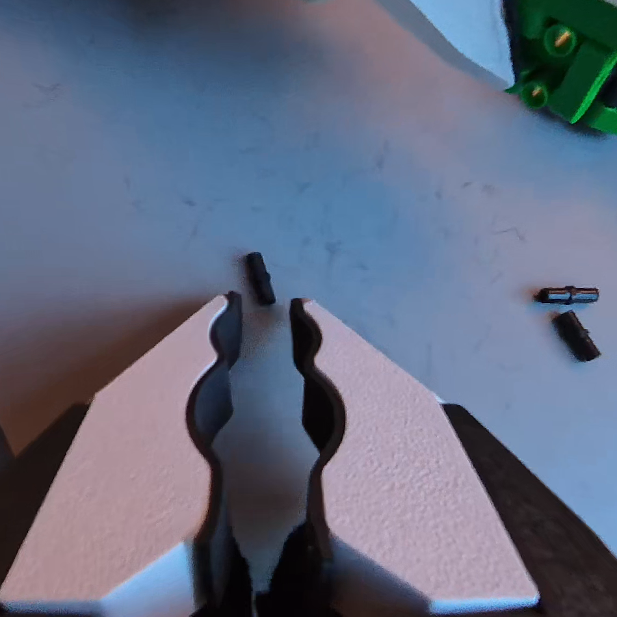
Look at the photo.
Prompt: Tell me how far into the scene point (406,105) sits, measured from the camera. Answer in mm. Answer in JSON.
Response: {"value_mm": 187}

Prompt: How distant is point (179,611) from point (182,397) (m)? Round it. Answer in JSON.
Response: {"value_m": 0.04}

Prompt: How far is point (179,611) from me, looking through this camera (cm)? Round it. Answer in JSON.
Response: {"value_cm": 7}

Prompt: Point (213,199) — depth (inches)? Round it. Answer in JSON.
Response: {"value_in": 7}

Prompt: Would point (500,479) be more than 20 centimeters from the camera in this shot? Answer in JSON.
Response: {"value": false}

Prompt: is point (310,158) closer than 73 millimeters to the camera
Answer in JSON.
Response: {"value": false}

